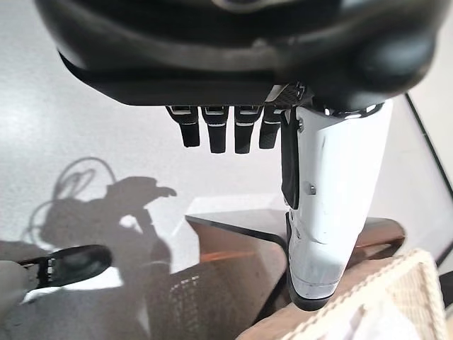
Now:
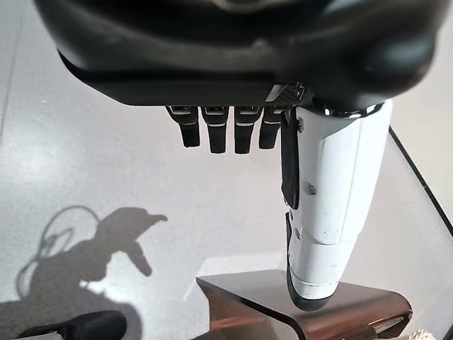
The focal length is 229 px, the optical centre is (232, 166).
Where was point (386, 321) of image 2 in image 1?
[379, 245]
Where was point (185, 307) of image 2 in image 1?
[173, 242]
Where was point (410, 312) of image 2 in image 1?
[404, 238]
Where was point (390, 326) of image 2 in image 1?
[382, 250]
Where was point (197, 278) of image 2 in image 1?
[186, 216]
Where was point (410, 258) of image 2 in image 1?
[401, 202]
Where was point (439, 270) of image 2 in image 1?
[427, 213]
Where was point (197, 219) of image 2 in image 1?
[185, 158]
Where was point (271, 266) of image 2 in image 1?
[261, 206]
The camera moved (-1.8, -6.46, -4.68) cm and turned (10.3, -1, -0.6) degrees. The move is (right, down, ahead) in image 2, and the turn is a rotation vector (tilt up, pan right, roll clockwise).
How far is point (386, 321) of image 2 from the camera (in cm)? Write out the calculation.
Match in image 1: (379, 245)
Lens distortion: small
Without the rotation = (379, 245) rotated by (-10.3, 1, 0.6) degrees = (397, 298)
Parallax in y = 298 - 321 = -23 px
Pixels from centre = 298 - 166 = 132 px
Depth = (focal length * move down - pixels from centre * move ahead) / parallax = (229 * (-6.46) - 132 * (-4.68)) / (-23) = (-1479.34 - (-617.76)) / (-23) = -861.58 / (-23) = 37.5 cm
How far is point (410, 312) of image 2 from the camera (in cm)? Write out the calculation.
Match in image 1: (404, 238)
Lens distortion: small
Without the rotation = (404, 238) rotated by (-10.3, 1, 0.6) degrees = (423, 290)
Parallax in y = 290 - 312 = -22 px
Pixels from centre = 290 - 166 = 124 px
Depth = (focal length * move down - pixels from centre * move ahead) / parallax = (229 * (-6.46) - 124 * (-4.68)) / (-22) = (-1479.34 - (-580.32)) / (-22) = -899.02 / (-22) = 40.9 cm
